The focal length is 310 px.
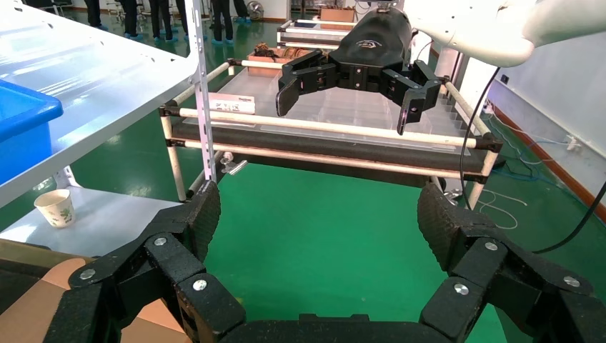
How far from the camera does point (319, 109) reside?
119.4 centimetres

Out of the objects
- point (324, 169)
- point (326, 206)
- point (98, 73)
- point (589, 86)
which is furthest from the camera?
point (589, 86)

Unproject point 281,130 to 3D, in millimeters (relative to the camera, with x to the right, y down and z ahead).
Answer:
(-77, -154, 1066)

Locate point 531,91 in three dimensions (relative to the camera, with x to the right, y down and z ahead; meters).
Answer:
(1.868, -0.692, 2.528)

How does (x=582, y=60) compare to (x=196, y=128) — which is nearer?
(x=196, y=128)

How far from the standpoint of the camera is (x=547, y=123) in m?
2.31

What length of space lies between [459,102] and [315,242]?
0.89 meters

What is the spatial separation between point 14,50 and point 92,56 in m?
0.12

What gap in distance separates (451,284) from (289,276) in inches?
19.49

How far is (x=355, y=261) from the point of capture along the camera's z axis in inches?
23.25

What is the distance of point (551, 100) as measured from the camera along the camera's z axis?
2.29 m

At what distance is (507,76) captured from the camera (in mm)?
2885

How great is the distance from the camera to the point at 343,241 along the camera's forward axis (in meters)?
0.63

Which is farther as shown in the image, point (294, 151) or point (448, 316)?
point (294, 151)

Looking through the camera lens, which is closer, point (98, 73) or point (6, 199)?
point (6, 199)

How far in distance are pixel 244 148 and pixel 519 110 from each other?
2.65 m

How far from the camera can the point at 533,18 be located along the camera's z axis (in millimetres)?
466

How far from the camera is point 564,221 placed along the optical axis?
1805 millimetres

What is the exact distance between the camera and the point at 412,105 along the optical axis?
0.26 metres

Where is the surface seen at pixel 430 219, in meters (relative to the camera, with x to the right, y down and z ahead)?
(0.059, 0.020, 0.143)

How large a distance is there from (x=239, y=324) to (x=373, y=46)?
0.30 metres

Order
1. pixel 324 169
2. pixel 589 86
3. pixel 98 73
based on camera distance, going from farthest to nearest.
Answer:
1. pixel 589 86
2. pixel 324 169
3. pixel 98 73

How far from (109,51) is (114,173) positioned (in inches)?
62.37
